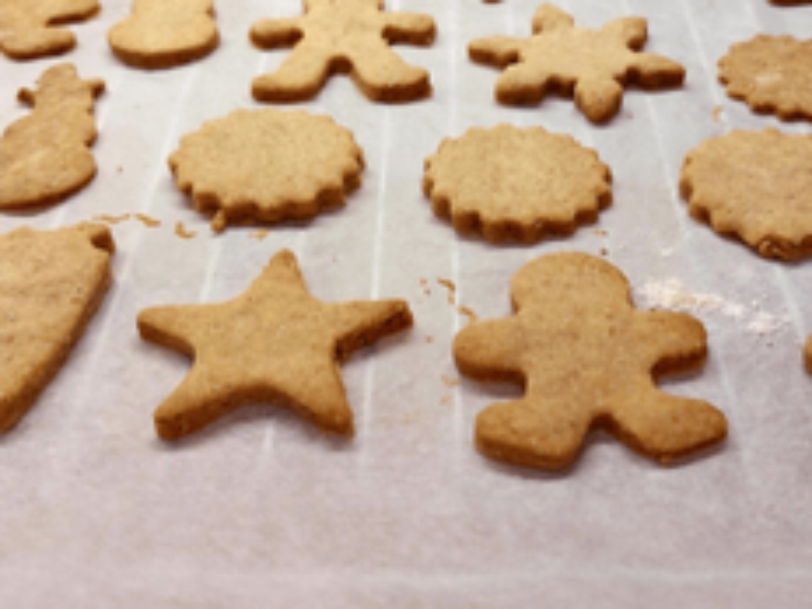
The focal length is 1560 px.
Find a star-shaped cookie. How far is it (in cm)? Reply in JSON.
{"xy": [267, 351], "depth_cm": 35.0}
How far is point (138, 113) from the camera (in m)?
0.446
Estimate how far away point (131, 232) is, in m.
0.397
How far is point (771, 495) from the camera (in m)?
0.322
